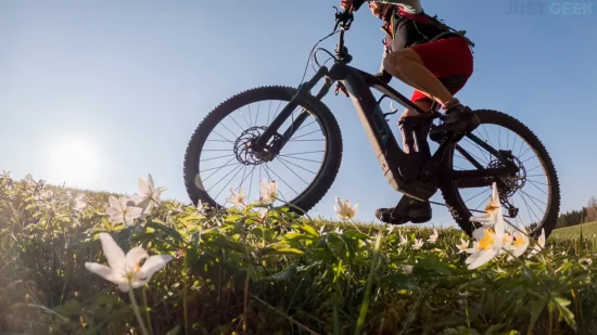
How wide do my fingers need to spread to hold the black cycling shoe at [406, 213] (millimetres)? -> 116
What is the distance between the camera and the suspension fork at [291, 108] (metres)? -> 3.442
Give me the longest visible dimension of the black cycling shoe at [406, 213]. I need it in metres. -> 0.264
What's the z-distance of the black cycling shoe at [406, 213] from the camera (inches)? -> 130.7
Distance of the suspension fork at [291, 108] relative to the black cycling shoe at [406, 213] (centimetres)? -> 76.8
